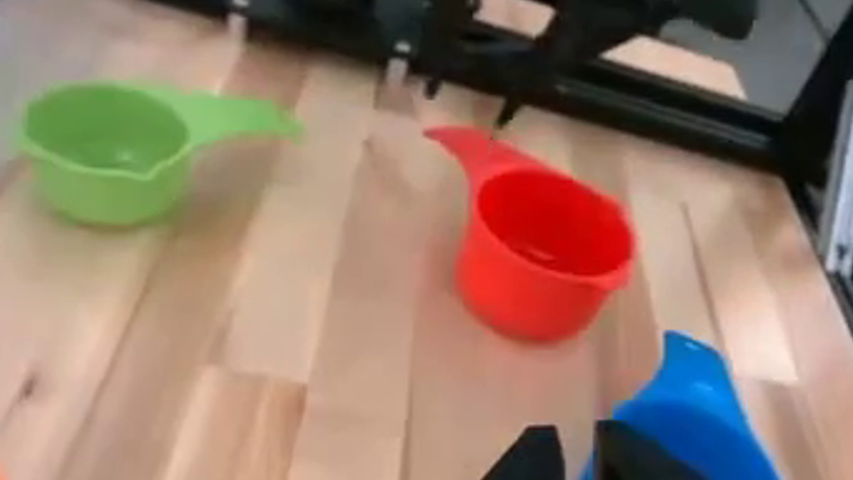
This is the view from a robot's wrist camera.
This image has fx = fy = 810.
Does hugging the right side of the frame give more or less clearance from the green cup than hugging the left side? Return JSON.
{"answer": "more"}

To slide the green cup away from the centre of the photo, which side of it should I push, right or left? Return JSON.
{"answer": "right"}

